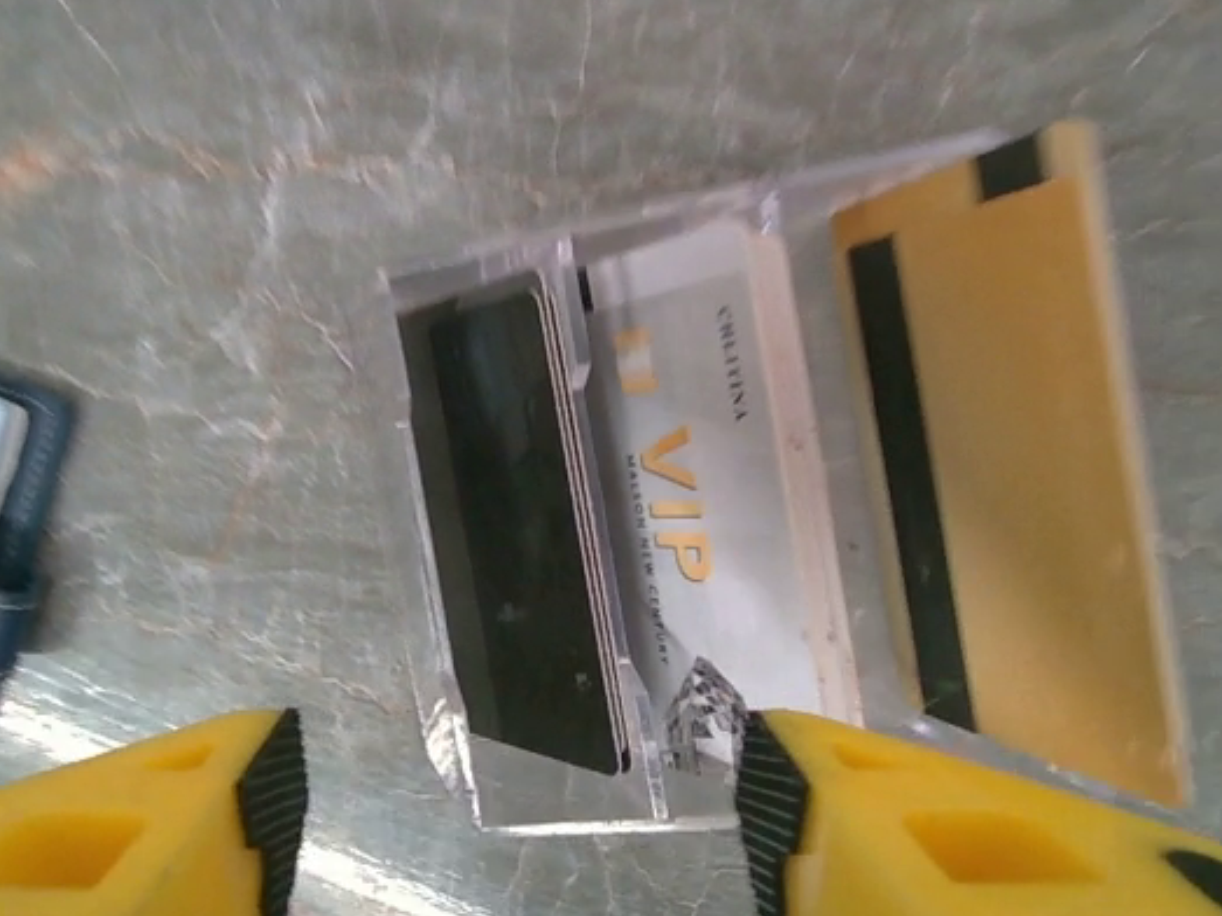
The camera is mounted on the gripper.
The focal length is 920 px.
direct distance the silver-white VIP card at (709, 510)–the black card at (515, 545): 3.6 cm
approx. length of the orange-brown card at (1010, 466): 9.1 cm
